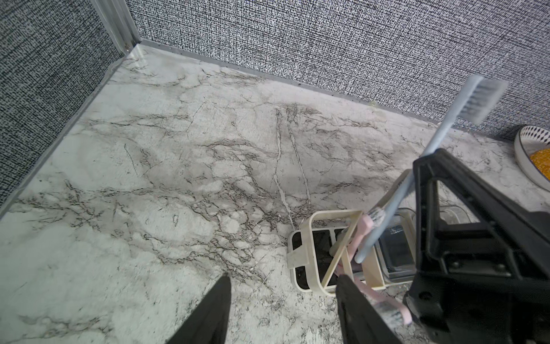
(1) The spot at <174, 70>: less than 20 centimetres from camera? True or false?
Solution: False.
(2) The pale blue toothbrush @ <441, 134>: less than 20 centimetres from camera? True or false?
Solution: True.
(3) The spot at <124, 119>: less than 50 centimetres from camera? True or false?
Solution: True.
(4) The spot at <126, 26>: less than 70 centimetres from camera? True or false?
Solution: True.
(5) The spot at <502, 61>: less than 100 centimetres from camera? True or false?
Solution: True.
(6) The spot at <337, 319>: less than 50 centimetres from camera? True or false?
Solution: True.
